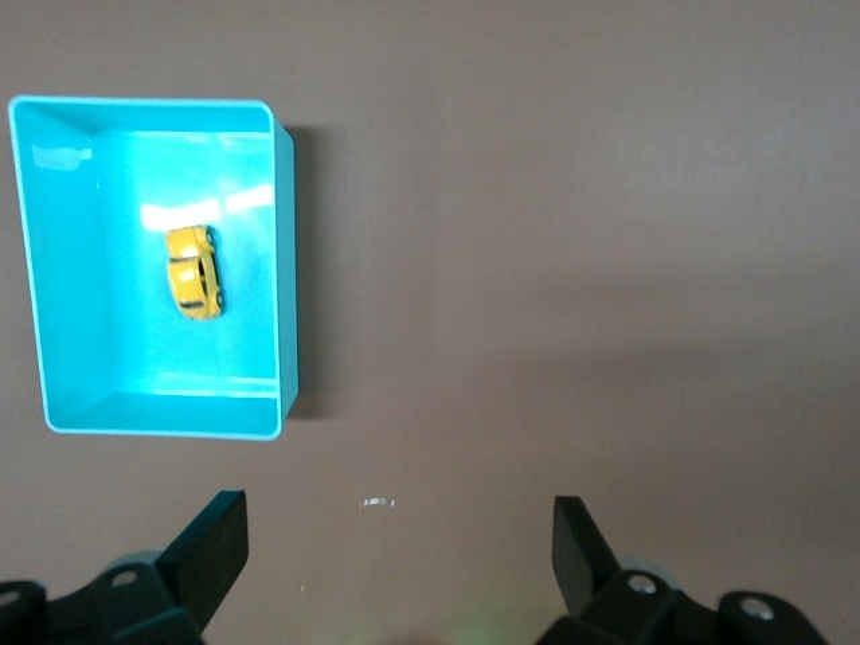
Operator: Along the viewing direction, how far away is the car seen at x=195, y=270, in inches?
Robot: About 22 in.
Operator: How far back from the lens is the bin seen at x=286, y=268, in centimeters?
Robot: About 54 cm.
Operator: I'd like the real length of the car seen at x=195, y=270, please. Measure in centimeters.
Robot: About 10 cm.
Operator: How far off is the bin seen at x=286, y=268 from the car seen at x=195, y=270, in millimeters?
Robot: About 105 mm.
